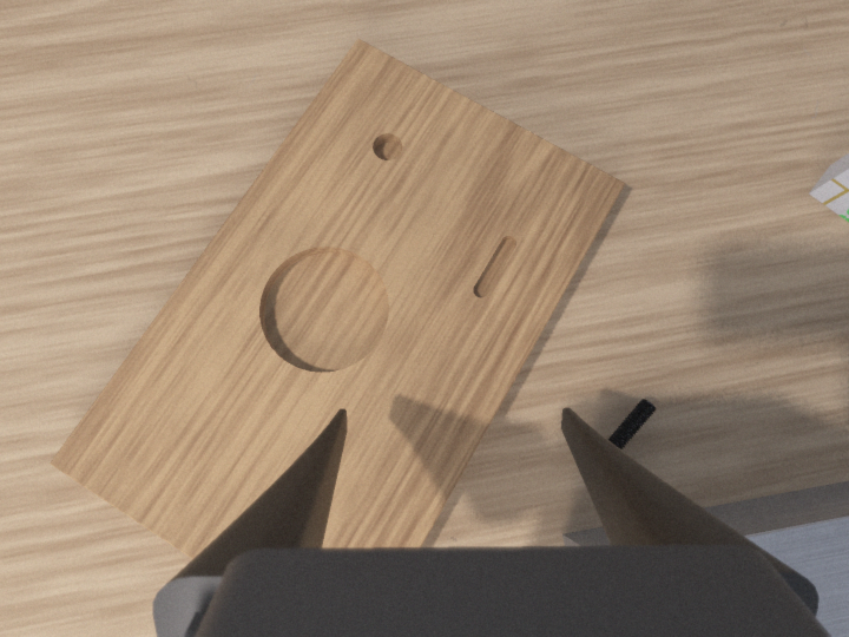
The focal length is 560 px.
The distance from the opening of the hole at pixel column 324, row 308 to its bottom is 0.7 centimetres.
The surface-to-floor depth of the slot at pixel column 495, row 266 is 0.3 centimetres.
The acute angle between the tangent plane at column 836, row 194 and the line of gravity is 0°.
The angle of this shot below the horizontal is 78°.
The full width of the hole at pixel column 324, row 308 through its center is 4.5 centimetres.
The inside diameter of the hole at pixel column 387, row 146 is 1.1 centimetres.
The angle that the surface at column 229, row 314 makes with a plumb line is 90°.
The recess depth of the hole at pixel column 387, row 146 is 0.6 centimetres.
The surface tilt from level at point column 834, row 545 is 0°.
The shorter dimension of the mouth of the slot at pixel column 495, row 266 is 0.5 centimetres.
